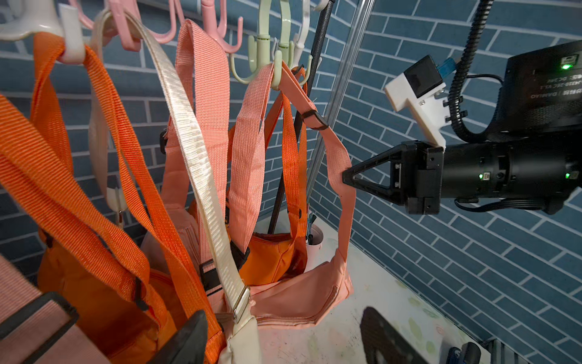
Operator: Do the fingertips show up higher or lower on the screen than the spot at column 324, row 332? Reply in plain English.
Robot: The fingertips are higher in the photo.
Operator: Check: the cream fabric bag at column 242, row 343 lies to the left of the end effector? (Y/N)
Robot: Y
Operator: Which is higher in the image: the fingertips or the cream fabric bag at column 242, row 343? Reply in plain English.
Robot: In the image, the fingertips appear higher than the cream fabric bag at column 242, row 343.
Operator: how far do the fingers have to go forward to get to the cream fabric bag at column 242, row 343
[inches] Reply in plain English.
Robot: The gripper's remaining advance to be level with the cream fabric bag at column 242, row 343 is 3.0in.
